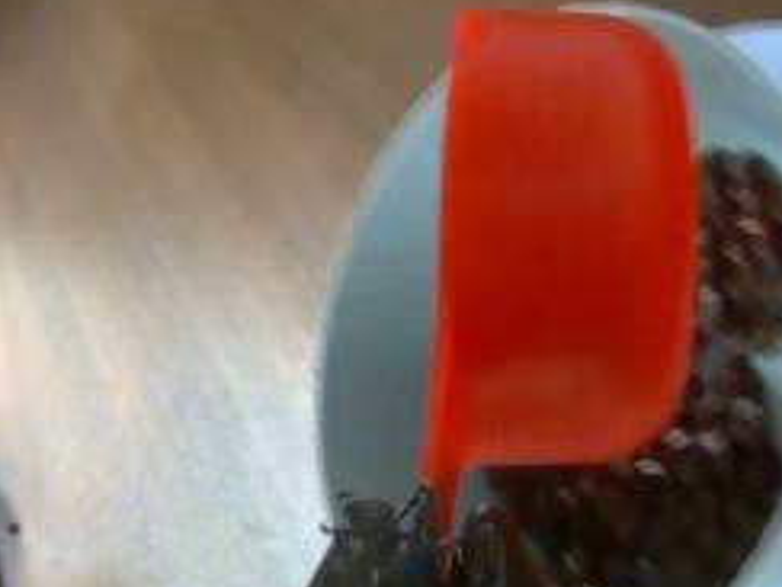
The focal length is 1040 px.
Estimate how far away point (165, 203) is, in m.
0.51
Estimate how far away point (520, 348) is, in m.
0.10
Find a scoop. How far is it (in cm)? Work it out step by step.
Position in the image: (565, 303)
Opposite edges: (553, 463), (580, 15)
Span in the image = sqrt((580 - 553)^2 + (463 - 15)^2) = 449 px
Real span ≈ 4.7 cm
Distance from the camera = focal length * real span / span in the image = 1040 * 4.7 / 449 = 10.9 cm
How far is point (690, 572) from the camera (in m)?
0.19
